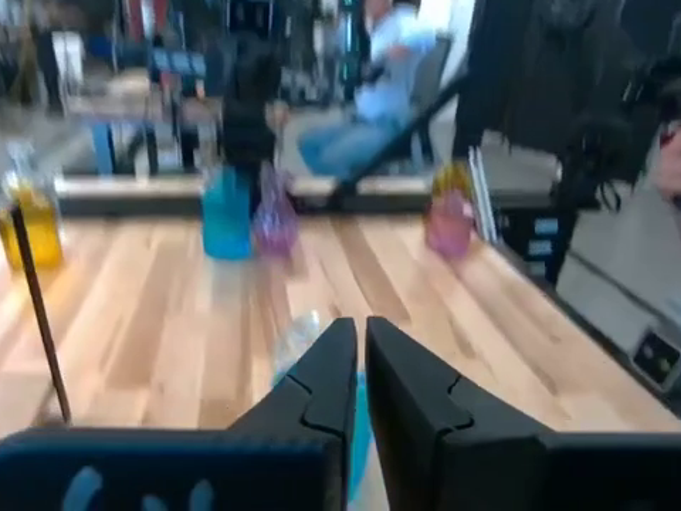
When you look at this photo, can you tell me which of the two, the spot at 590,388 or the spot at 634,300, is positioned farther away from the camera that took it?
Answer:
spot at 634,300
If I'm looking through this camera, how far away is the spot at 119,152, in cm?
Answer:
180.9
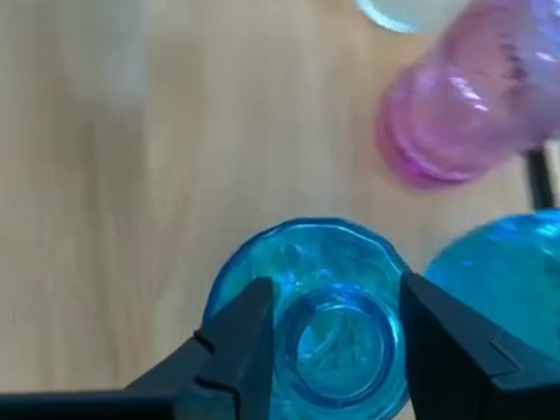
When you look at this photo, can you tell me which of the two, the spot at 185,374 or the spot at 75,174, is positioned farther away from the camera that took it?
Answer:
spot at 75,174
If I'm looking through this camera, how far away is the spot at 195,221, in cm?
Answer:
21.6
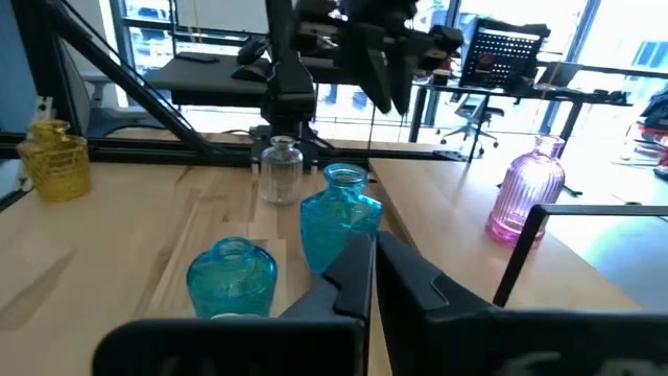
When you look at this photo, can you tell me which of the two, the spot at 63,277 or the spot at 636,148, is positioned farther away from the camera that took it?
Answer:
spot at 636,148
If I'm looking through this camera, how far away is the spot at 399,33, in cm?
Answer:
33.3
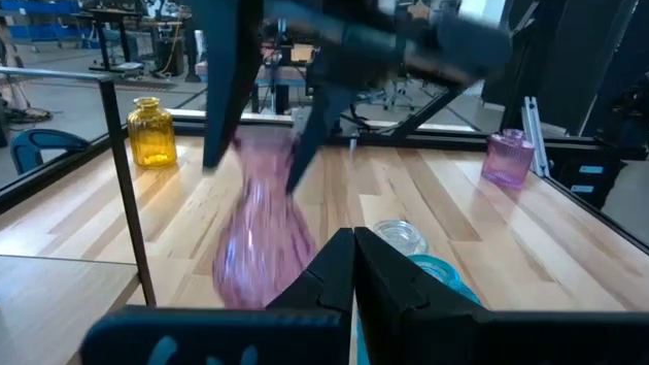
When you look at this photo, can you tell me which of the two, the spot at 523,210 or the spot at 590,276, is positioned farther away from the camera that took it?
Answer:
spot at 523,210
If I'm looking through this camera, how far away is the spot at 627,269, in cm?
Answer:
34.8
